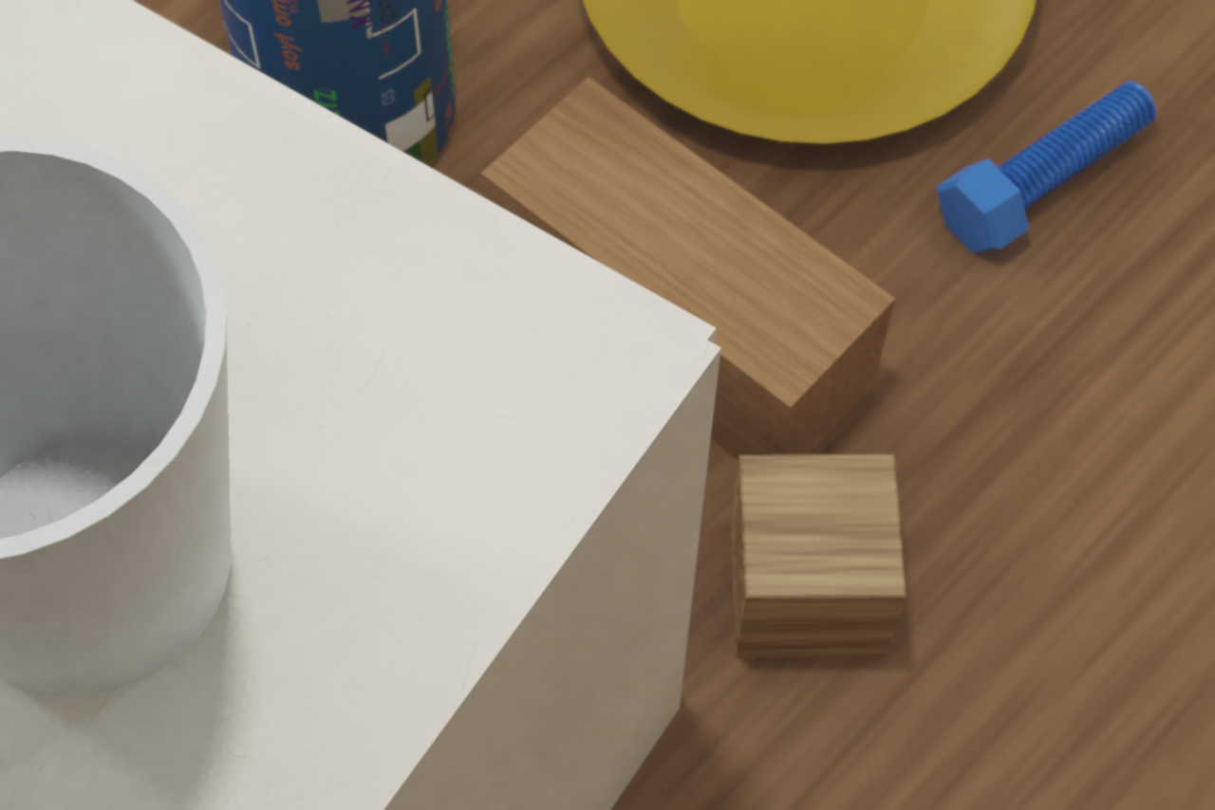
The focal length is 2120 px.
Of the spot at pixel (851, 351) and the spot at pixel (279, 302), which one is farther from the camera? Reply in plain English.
Farther: the spot at pixel (851, 351)
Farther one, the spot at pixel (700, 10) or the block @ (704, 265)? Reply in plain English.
The spot at pixel (700, 10) is further away.
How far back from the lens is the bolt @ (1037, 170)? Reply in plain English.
Roughly 65.0 cm from the viewpoint.
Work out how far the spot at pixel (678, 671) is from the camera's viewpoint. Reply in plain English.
The spot at pixel (678, 671) sits about 55.4 cm away.
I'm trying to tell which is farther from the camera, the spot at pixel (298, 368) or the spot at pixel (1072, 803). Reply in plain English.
The spot at pixel (1072, 803) is the more distant one.
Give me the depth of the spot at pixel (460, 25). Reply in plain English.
69.8 cm, roughly.
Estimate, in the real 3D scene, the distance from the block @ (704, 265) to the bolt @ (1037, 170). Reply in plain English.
Approximately 12.3 cm.
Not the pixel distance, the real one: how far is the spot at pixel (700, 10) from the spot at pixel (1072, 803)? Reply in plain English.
Straight line: 28.4 cm.
